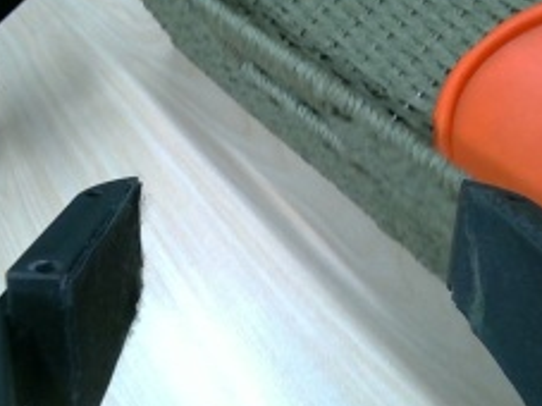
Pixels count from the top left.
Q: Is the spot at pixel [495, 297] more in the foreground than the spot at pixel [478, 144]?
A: Yes
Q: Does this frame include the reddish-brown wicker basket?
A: No
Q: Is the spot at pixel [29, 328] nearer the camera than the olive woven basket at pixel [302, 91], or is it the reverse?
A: The spot at pixel [29, 328]
